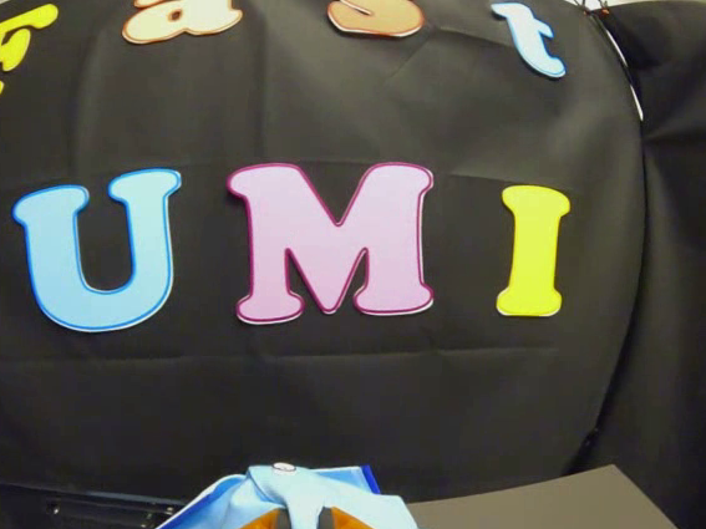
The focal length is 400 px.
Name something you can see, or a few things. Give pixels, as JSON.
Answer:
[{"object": "light-blue buttoned shirt", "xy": [300, 492]}]

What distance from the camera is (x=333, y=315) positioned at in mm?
901

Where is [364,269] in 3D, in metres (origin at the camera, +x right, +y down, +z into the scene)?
(0.025, 0.012, 0.900)

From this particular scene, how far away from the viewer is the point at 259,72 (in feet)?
2.566

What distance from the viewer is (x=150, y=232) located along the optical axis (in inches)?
30.76

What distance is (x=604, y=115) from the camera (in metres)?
0.946

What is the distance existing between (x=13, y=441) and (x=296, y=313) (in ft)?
3.187

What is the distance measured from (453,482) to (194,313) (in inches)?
37.88

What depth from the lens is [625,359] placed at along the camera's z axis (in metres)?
1.076

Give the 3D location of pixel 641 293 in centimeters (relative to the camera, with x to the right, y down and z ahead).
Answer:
(93.5, 4.9, 103.9)

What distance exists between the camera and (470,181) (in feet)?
2.987

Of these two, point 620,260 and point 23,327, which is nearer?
point 23,327

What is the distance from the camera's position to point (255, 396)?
0.890 m

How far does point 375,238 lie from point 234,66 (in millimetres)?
558

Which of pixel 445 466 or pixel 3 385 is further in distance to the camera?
pixel 445 466

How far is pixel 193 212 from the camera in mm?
801

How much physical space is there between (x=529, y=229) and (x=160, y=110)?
926 mm

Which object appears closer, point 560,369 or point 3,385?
point 3,385
